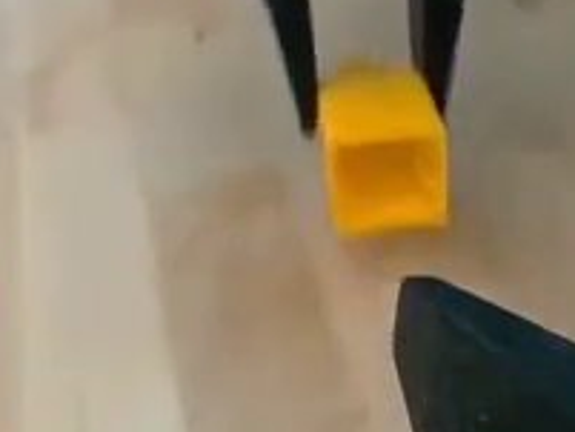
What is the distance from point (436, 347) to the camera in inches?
3.95

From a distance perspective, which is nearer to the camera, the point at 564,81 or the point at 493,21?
the point at 564,81

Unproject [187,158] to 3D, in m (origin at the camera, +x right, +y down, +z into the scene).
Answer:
(-0.037, -0.021, 0.337)

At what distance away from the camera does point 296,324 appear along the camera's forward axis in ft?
0.915

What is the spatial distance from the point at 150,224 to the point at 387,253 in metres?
0.079

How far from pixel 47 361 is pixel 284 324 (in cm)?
7.2

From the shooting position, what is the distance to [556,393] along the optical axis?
0.265ft

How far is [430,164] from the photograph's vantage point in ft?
0.889

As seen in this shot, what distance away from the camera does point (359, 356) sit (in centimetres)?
26.9

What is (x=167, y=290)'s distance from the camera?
292mm

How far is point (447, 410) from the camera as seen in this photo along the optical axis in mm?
99

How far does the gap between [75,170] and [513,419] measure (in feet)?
0.893

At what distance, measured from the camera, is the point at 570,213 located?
300 millimetres

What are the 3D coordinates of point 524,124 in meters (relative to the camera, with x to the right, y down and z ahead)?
(0.078, -0.032, 0.331)

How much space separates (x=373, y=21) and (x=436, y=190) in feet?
0.425

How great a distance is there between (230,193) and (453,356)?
0.228m

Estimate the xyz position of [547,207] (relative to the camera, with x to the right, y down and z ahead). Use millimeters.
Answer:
(78, -3, 303)

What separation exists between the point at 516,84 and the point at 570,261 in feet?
0.279

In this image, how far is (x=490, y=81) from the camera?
0.350m
